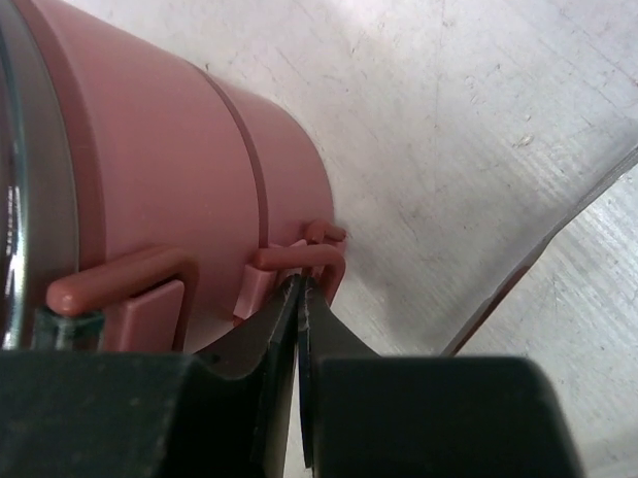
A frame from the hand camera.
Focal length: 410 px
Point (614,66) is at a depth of 15 cm.
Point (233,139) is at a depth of 14 cm.
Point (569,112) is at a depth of 16 cm.
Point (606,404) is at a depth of 16 cm.
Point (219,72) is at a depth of 22 cm.
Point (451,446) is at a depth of 3 cm.
